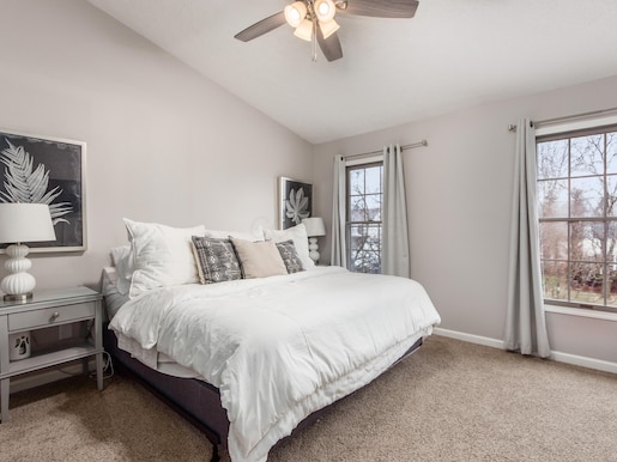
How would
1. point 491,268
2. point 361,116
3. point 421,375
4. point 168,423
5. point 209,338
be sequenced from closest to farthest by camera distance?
point 209,338, point 168,423, point 421,375, point 491,268, point 361,116

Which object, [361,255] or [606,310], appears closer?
[606,310]

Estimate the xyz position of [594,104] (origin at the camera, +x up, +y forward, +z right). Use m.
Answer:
(1.01, 2.50, 2.30)

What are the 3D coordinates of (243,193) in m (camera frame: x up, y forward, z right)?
(0.44, 3.82, -0.73)

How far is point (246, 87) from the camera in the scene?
357cm

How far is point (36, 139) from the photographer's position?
8.15ft

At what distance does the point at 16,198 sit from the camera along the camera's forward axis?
7.89 ft

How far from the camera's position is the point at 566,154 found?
273cm

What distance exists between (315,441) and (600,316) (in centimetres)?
245

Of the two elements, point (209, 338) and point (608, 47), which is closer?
point (209, 338)

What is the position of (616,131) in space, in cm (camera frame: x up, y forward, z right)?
(80, 249, 247)

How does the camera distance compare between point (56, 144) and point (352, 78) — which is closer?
point (56, 144)

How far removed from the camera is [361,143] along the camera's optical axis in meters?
4.06

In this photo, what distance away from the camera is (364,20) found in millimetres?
2407

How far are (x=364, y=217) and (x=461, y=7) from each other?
7.95ft

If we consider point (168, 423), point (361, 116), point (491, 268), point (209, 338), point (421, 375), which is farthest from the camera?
point (361, 116)

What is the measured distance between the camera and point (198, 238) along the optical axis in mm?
2641

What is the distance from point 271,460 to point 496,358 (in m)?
2.15

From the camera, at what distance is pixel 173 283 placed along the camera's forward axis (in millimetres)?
2406

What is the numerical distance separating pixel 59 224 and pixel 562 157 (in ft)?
13.6

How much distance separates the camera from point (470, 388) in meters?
2.27

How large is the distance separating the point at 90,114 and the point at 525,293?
392cm

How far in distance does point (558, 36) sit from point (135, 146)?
3.41m
